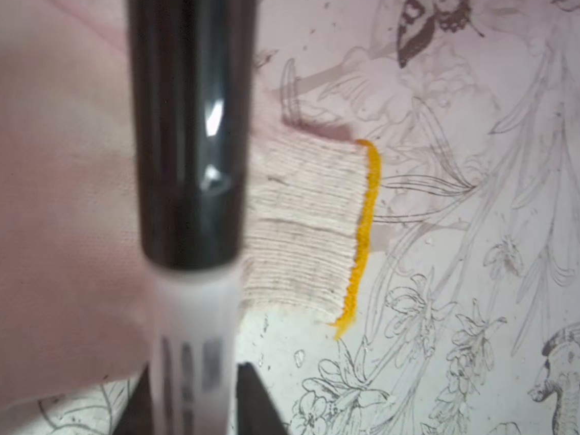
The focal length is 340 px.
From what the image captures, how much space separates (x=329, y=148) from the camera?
0.433 ft

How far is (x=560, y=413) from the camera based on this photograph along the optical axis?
297 millimetres

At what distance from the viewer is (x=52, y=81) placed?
0.073 meters

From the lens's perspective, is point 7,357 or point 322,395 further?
point 322,395

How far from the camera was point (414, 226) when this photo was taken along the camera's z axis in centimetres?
18.3

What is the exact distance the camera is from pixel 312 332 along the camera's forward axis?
0.493 feet

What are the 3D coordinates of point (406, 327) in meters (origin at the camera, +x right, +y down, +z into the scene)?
(0.051, 0.048, 0.187)

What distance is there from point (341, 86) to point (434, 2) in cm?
7.0

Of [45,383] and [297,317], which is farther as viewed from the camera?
[297,317]

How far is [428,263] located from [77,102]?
172mm

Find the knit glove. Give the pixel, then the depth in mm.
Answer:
(306,215), 130 mm

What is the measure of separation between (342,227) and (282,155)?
38 mm

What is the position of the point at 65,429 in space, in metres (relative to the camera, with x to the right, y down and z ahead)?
(-0.066, 0.059, 0.093)

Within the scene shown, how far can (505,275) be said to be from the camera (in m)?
0.237

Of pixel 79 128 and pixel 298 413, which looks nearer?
pixel 79 128

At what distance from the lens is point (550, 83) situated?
248mm

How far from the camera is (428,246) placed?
0.628 feet

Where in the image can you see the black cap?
(190,87)
